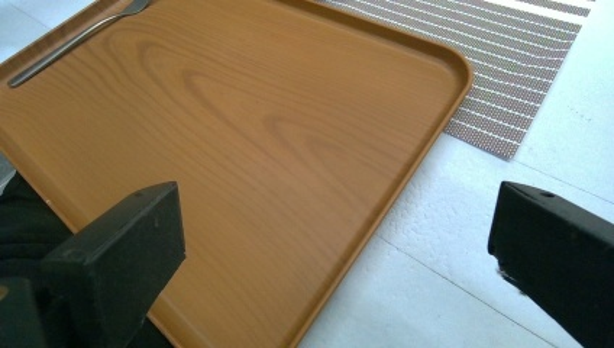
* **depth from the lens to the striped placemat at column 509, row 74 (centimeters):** 23
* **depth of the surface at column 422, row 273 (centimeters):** 17
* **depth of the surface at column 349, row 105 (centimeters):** 23
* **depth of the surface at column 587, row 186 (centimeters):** 19
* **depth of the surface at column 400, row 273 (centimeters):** 18
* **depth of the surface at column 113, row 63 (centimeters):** 30
